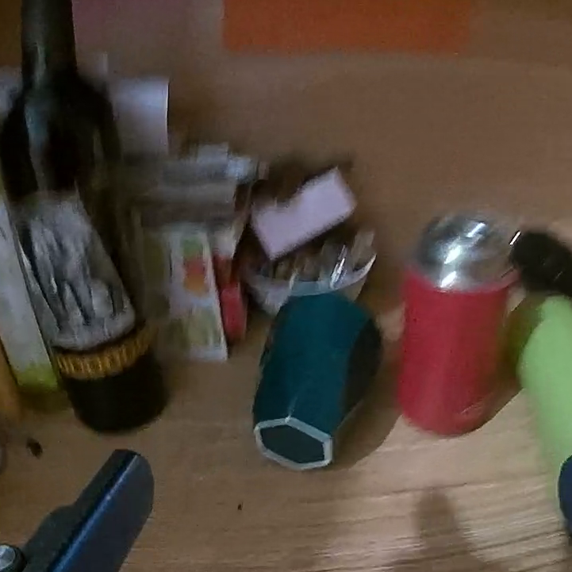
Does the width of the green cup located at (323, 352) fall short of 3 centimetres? no
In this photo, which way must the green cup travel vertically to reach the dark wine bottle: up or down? up
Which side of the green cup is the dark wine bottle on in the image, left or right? left
